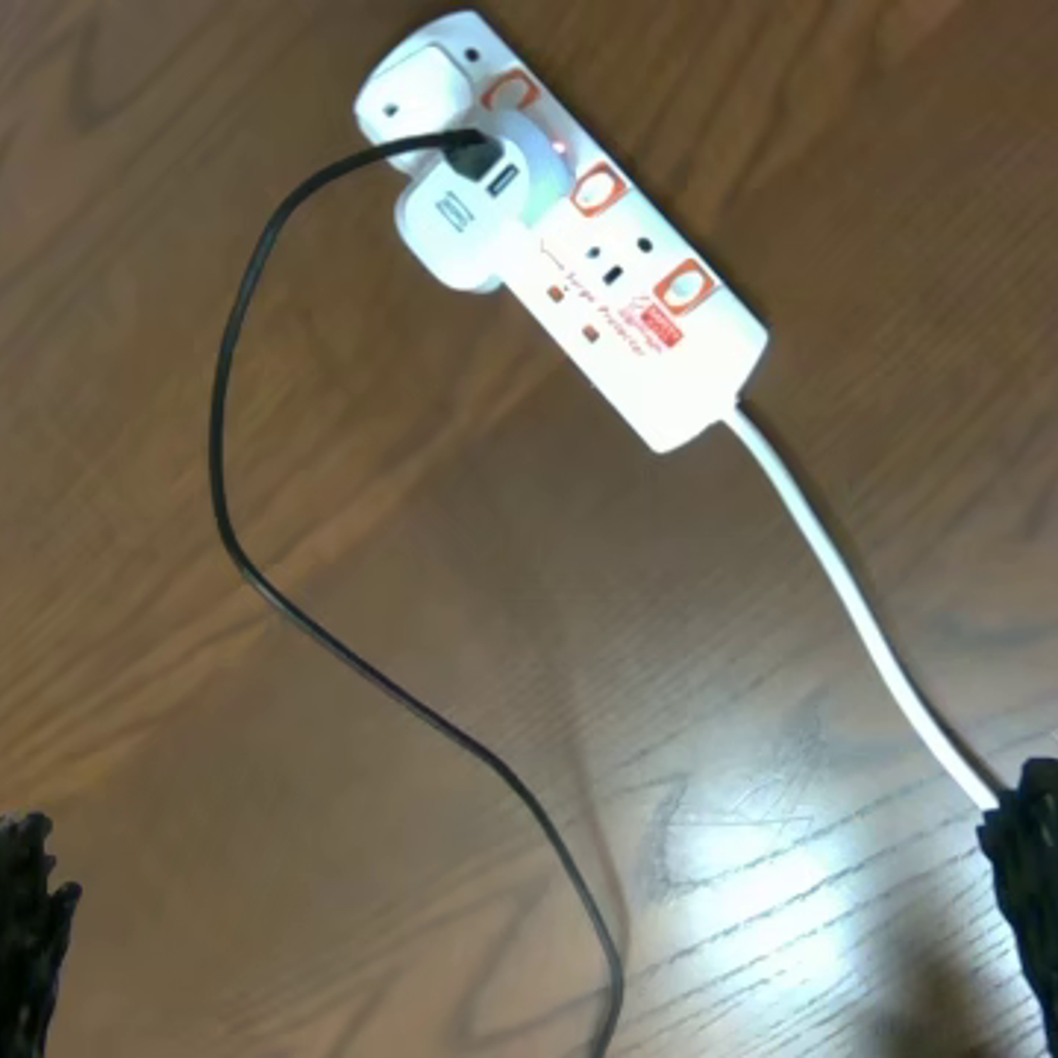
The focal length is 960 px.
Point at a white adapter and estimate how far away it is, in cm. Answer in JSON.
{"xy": [521, 216], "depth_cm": 36.8}
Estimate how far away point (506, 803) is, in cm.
46.2
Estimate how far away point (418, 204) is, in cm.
37.5
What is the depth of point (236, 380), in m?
0.474
